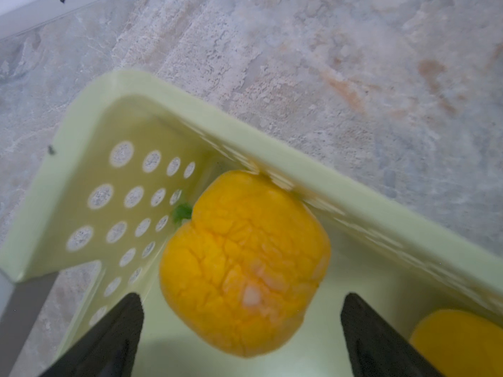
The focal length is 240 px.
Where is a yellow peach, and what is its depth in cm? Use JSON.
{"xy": [243, 253], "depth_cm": 8.3}
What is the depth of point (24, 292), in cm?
7.6
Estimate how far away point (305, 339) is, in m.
0.132
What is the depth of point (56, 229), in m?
0.075
